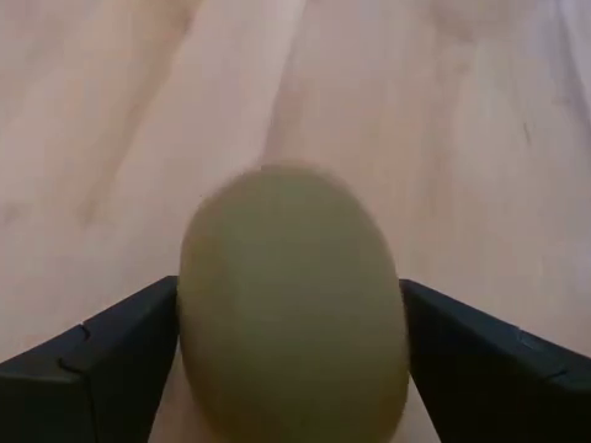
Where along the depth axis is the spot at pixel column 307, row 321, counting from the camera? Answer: approximately 8.6 cm
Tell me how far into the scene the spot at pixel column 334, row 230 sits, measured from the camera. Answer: approximately 10.0 cm
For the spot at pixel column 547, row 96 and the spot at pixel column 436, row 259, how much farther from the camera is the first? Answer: approximately 5.1 cm
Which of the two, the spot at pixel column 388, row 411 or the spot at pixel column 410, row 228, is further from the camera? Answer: the spot at pixel column 410, row 228
